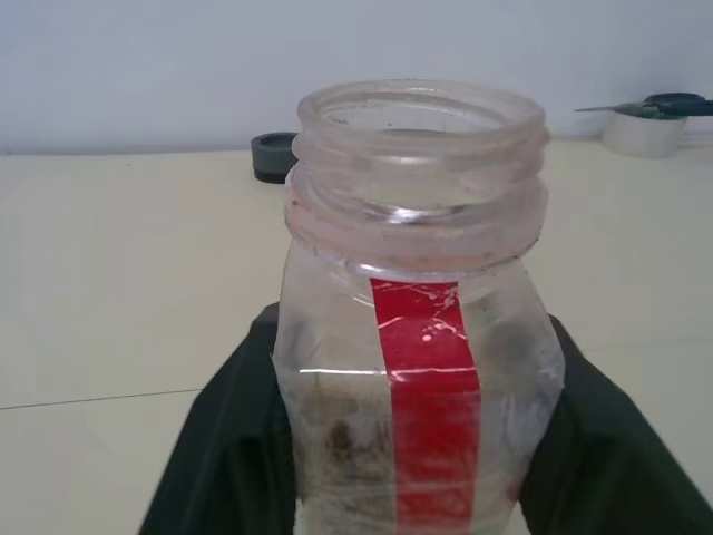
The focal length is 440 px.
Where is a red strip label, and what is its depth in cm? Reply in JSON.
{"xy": [435, 381], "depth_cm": 5.9}
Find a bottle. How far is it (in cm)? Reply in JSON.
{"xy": [419, 362], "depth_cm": 6.1}
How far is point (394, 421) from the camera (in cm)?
6.0
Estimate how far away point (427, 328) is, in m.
0.065
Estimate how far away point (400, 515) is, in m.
0.068
